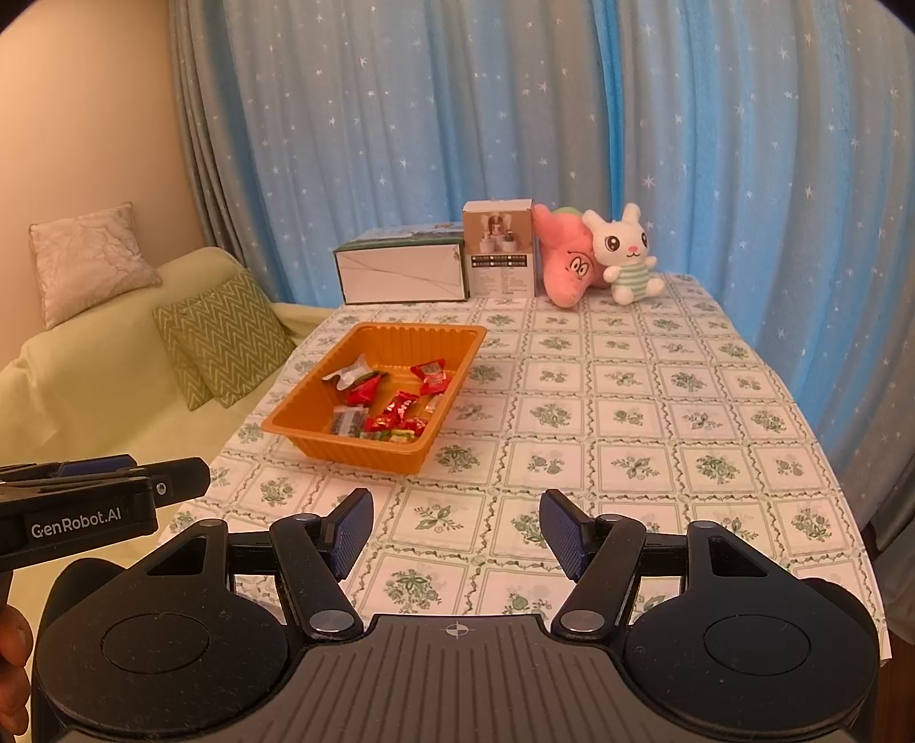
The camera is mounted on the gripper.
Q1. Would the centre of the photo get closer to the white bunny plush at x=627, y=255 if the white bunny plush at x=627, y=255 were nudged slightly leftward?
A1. yes

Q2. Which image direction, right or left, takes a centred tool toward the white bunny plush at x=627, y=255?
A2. right

